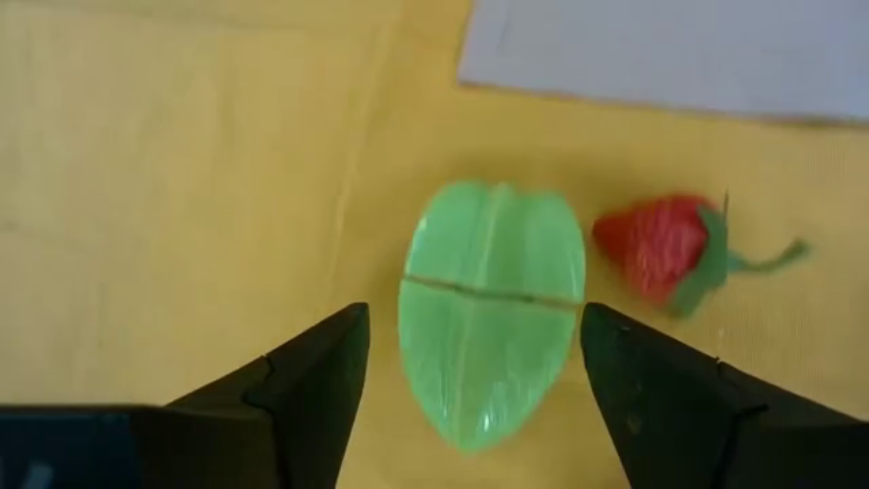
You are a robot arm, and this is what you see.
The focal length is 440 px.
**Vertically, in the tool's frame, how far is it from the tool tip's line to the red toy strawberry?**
up: 0.015 m

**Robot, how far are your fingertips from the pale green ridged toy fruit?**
0.004 m

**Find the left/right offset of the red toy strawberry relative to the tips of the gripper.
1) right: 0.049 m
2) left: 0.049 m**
1

